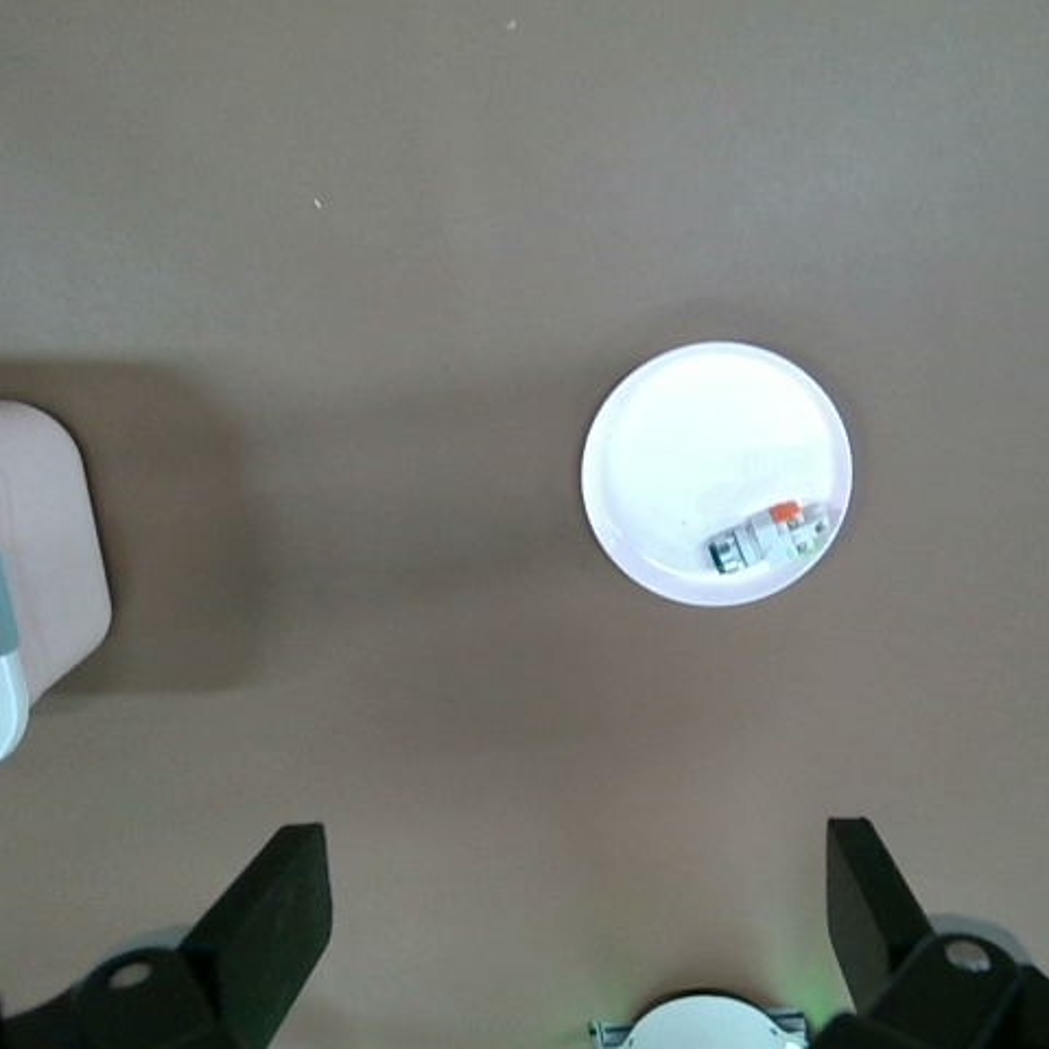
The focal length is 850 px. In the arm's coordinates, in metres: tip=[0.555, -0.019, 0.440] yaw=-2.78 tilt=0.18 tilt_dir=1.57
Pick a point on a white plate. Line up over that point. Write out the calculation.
White plate: pixel (685, 451)
Spot straight below the gripper: (651, 436)
Offset right in the image ≈ 0.023 m
Offset up in the image ≈ -0.011 m
Image right, in the arm's axes = (cos(yaw), sin(yaw)) = (cos(-2.78), sin(-2.78)) = (-0.935, -0.354)
Image up, in the arm's axes = (-sin(yaw), cos(yaw)) = (0.354, -0.935)
Move = offset right × image right + offset up × image up = 0.023 × (-0.935, -0.354) + (-0.011) × (0.354, -0.935) = (-0.025, 0.002) m
New position = tip + move = (0.555, -0.019) + (-0.025, 0.002) = (0.530, -0.017) m
Distance to move = √((-0.025)² + 0.002²) = 0.025 m
Lined up to begin with (within 0.02 m)? 0.025 ≥ 0.02, so no
